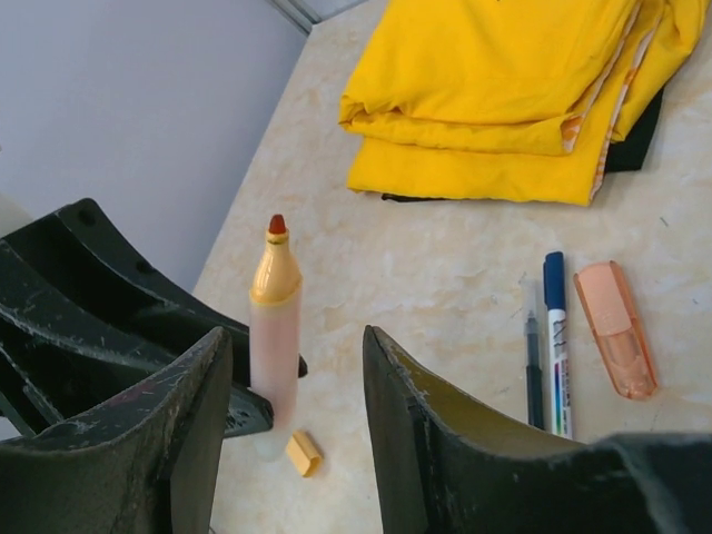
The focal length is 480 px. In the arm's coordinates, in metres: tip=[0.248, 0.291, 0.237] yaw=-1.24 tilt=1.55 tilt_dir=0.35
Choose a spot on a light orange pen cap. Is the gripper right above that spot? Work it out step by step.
Light orange pen cap: pixel (603, 289)
Going straight down, the gripper lands at: (578, 477)
Offset right in the picture ≈ 0.055 m
Offset up in the picture ≈ 0.094 m
Picture right, in the arm's axes = (cos(yaw), sin(yaw)) = (cos(-1.24), sin(-1.24)) = (0.325, -0.946)
Picture up, in the arm's axes = (-sin(yaw), cos(yaw)) = (0.946, 0.325)
Move = offset right · picture right + offset up · picture up = 0.055 · (0.325, -0.946) + 0.094 · (0.946, 0.325) = (0.107, -0.021) m
Goal = tip + move = (0.248, 0.291) + (0.107, -0.021) = (0.355, 0.270) m
Length of the move = √(0.107² + (-0.021)²) = 0.109 m
Lined up (within 0.02 m)? 0.109 ≥ 0.02, so no
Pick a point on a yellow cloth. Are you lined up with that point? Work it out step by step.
Yellow cloth: pixel (485, 94)
Going straight down, the gripper lands at: (578, 477)
Offset right in the picture ≈ 0.043 m (as if seen from straight overhead; perspective puts the point's pixel left of the landing spot)
Offset up in the picture ≈ 0.282 m
Picture right, in the arm's axes = (cos(yaw), sin(yaw)) = (cos(-1.24), sin(-1.24)) = (0.325, -0.946)
Picture up, in the arm's axes = (-sin(yaw), cos(yaw)) = (0.946, 0.325)
Move = offset right · picture right + offset up · picture up = 0.043 · (0.325, -0.946) + 0.282 · (0.946, 0.325) = (0.281, 0.051) m
Goal = tip + move = (0.248, 0.291) + (0.281, 0.051) = (0.529, 0.342) m
Length of the move = √(0.281² + 0.051²) = 0.286 m
Lined up (within 0.02 m)? 0.286 ≥ 0.02, so no
